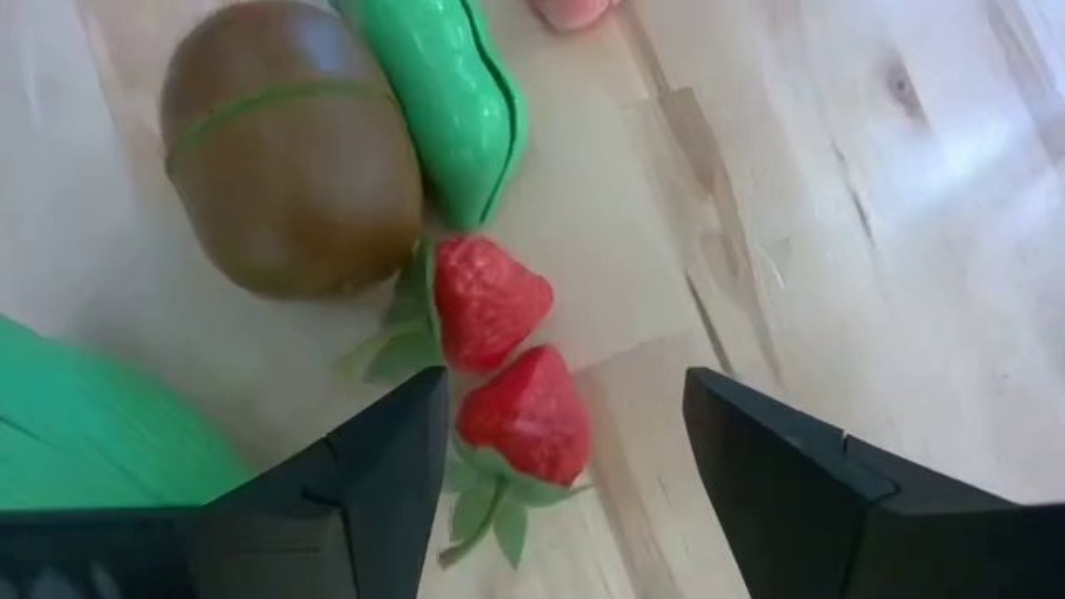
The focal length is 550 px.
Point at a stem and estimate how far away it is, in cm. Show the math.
Location: (353, 363)
Edges: (340, 372), (410, 322)
Apparent span = sqrt((410 - 340)^2 + (372 - 322)^2) = 86 px
Real span: about 2.2 cm
Depth = focal length * real span / apparent span = 550 * 2.2 / 86 = 14.1 cm
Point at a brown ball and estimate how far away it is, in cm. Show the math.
Location: (290, 150)
Edges: (182, 196), (396, 104)
Apparent span = sqrt((396 - 182)^2 + (196 - 104)^2) = 233 px
Real span: about 4.6 cm
Depth = focal length * real span / apparent span = 550 * 4.6 / 233 = 10.9 cm
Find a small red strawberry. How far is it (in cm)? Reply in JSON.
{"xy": [523, 415], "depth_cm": 12.2}
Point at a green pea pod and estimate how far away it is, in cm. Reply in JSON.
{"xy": [426, 34], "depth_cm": 12.3}
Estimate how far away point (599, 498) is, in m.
0.14
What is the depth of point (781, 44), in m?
0.16
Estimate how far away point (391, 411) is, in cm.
8.3
